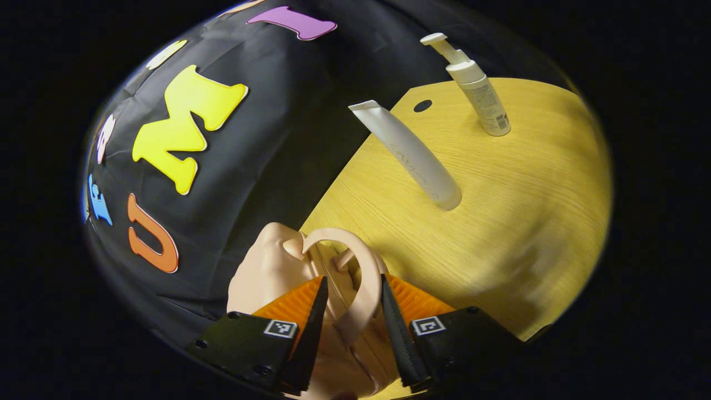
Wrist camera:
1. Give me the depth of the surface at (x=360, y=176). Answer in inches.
15.7
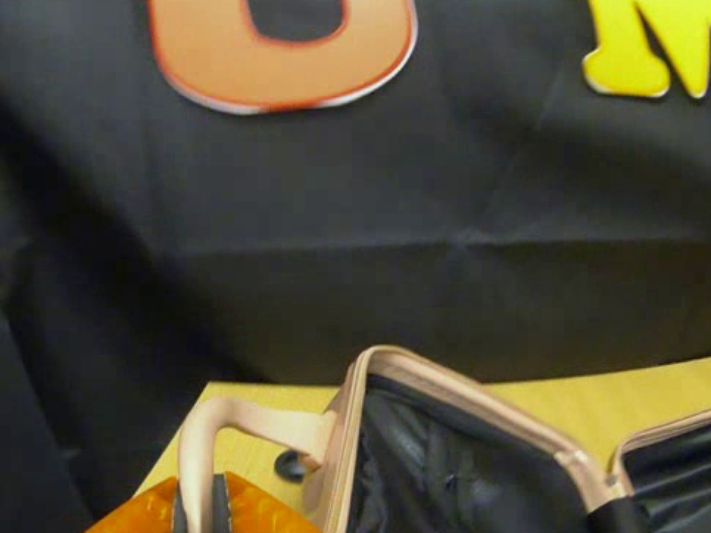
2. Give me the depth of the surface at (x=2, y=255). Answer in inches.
16.5
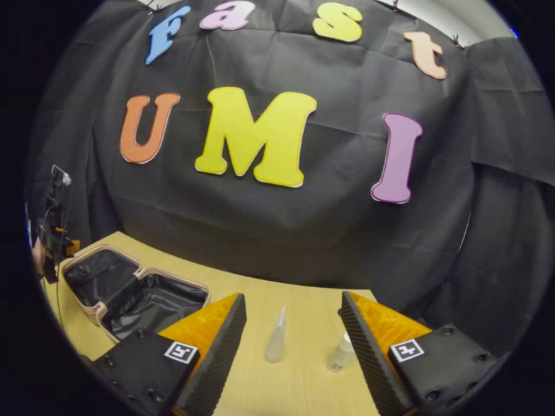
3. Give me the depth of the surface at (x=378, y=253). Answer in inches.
30.0
